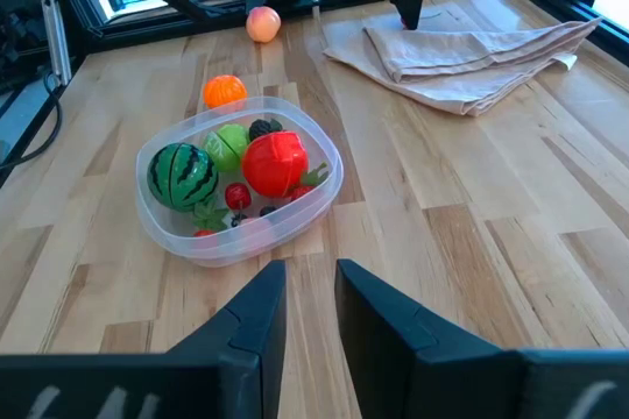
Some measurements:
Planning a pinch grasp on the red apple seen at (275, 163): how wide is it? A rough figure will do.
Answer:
roughly 5cm
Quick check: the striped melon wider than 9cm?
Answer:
no
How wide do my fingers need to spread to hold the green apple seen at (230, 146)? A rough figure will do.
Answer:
4cm or so.
